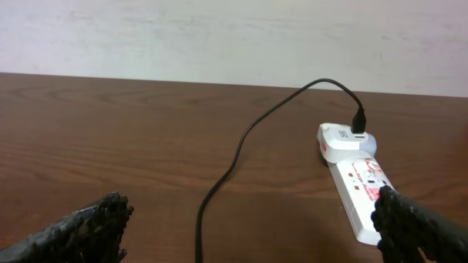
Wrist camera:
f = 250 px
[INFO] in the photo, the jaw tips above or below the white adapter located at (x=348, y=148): below
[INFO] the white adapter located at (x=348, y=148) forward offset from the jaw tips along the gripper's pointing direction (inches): 9
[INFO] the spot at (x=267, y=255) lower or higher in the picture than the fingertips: lower
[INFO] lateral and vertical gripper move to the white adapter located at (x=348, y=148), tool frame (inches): right: 5; down: 4
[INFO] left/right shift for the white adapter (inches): right: 5
